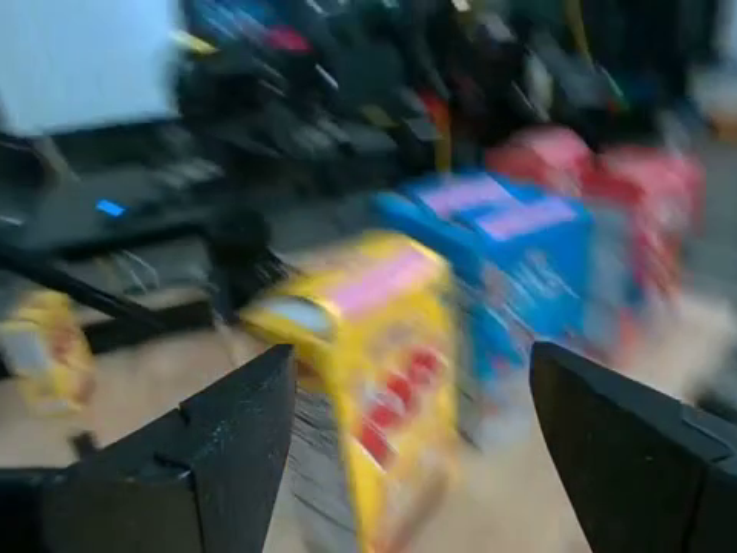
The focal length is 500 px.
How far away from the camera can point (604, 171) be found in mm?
338

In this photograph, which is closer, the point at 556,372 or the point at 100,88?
the point at 556,372

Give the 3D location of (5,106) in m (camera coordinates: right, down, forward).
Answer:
(-1.999, -0.934, 2.742)

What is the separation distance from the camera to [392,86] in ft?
10.29

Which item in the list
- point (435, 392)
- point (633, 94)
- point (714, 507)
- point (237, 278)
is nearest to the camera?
point (714, 507)

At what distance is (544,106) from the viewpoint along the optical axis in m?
2.71

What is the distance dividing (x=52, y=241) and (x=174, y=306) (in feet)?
1.29

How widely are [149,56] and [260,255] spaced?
8.462 feet

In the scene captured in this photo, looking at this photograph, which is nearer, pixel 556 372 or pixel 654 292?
pixel 556 372

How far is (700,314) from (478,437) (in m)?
0.24

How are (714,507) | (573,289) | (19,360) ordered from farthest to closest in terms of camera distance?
(19,360), (573,289), (714,507)

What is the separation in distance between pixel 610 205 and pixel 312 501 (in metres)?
0.25

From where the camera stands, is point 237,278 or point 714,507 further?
point 237,278

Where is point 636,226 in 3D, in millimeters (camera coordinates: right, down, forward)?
(171, -32, 316)

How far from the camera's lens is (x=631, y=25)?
399.5 centimetres

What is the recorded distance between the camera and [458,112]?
8.683 ft

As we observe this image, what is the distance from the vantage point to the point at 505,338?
10.79 inches

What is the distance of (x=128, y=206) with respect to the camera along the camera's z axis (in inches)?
41.55

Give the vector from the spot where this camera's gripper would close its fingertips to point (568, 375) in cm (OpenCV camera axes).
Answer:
(2.4, -0.1, -2.1)

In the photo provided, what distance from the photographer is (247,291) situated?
0.73m

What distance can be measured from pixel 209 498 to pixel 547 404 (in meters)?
0.06

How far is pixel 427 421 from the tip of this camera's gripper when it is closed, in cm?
14.0

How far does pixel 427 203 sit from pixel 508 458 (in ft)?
0.51

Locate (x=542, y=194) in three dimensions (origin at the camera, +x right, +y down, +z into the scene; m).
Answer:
(0.100, -0.047, 0.286)

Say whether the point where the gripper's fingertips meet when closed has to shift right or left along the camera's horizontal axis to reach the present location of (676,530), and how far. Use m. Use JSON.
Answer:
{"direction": "right", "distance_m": 0.027}

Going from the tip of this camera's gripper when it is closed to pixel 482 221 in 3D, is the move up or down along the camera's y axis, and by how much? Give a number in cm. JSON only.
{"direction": "up", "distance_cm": 4.6}

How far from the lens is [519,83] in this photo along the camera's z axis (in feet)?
8.64
